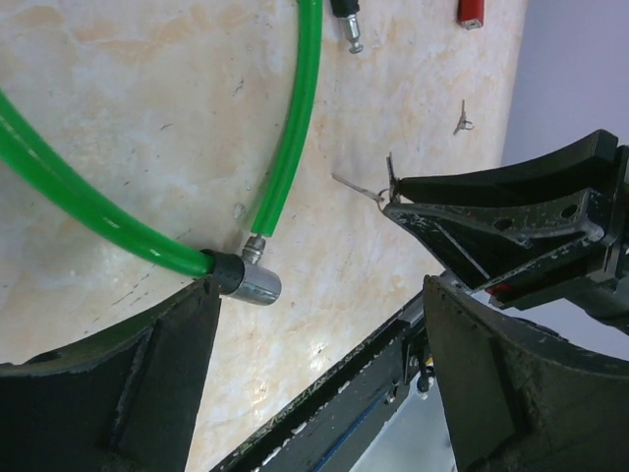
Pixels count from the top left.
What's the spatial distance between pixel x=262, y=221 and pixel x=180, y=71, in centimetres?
That's roughly 9 cm.
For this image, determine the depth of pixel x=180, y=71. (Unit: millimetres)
170 mm, roughly.
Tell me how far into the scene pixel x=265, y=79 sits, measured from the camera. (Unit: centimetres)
Close to 21 cm.
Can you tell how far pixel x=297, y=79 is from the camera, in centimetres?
It's 22 cm away.
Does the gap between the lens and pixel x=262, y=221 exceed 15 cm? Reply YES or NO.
YES.
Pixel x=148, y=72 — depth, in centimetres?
Pixel x=148, y=72 sits about 16 cm away.
